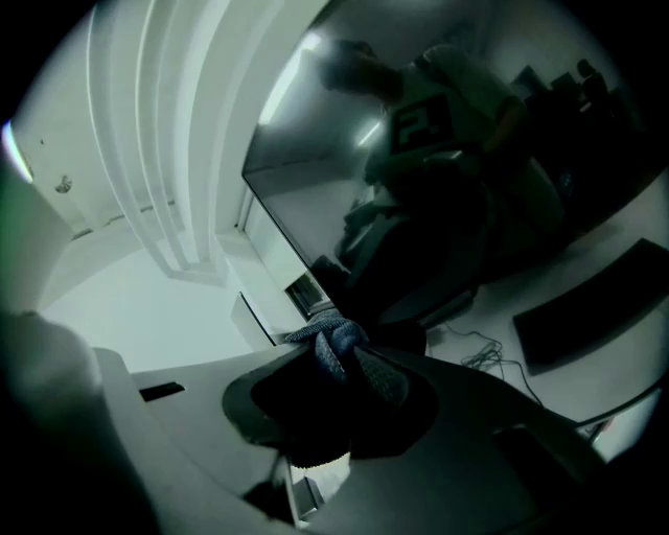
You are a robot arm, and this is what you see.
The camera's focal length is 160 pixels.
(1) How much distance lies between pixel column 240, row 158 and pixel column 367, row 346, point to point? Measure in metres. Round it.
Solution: Approx. 0.91m
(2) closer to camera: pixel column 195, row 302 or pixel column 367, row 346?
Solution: Pixel column 367, row 346
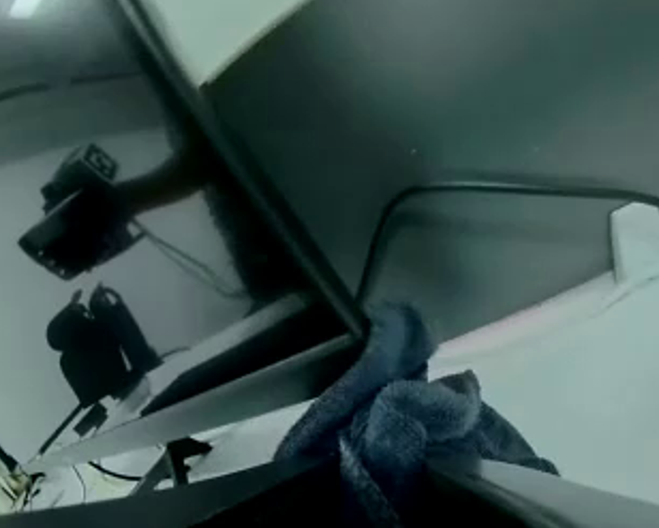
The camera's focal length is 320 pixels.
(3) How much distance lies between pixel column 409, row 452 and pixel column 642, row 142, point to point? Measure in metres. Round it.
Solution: Approx. 0.23m
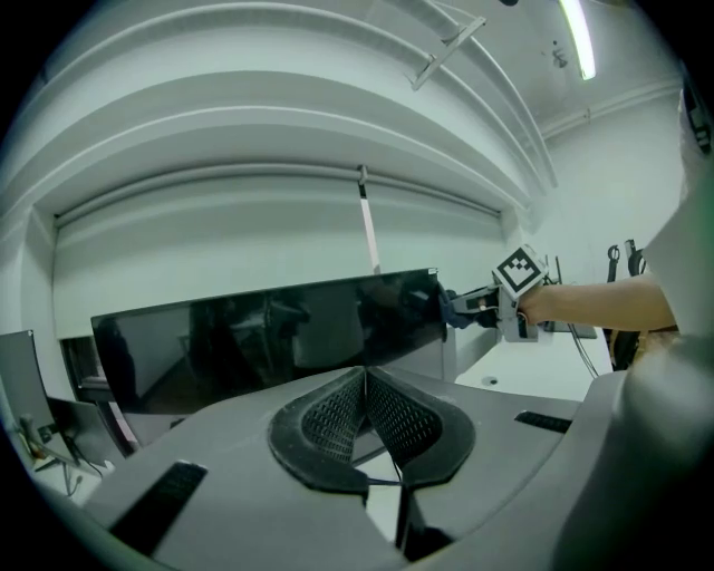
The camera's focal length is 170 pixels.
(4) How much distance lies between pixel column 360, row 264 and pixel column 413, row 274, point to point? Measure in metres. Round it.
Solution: Approx. 0.46m
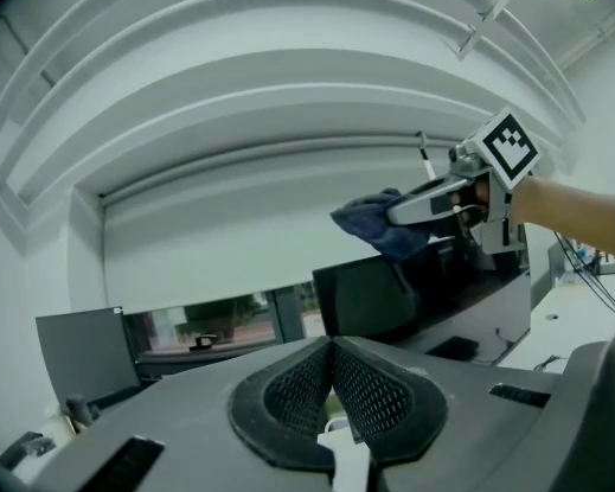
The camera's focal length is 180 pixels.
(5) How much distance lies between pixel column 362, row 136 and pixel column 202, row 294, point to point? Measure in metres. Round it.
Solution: Approx. 0.98m
